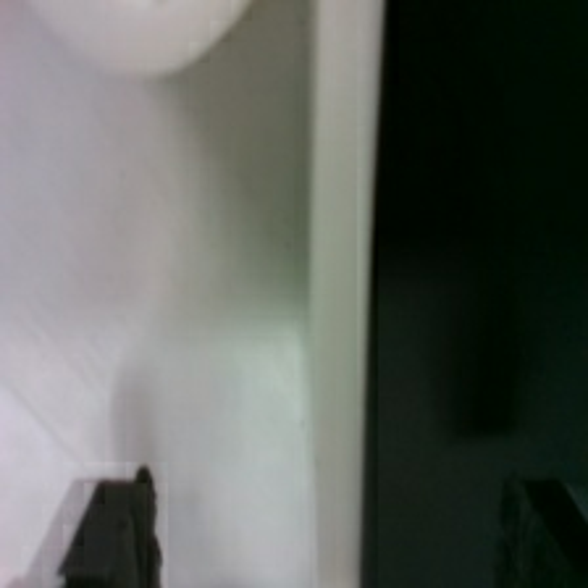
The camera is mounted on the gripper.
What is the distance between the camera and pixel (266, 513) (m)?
0.113 meters
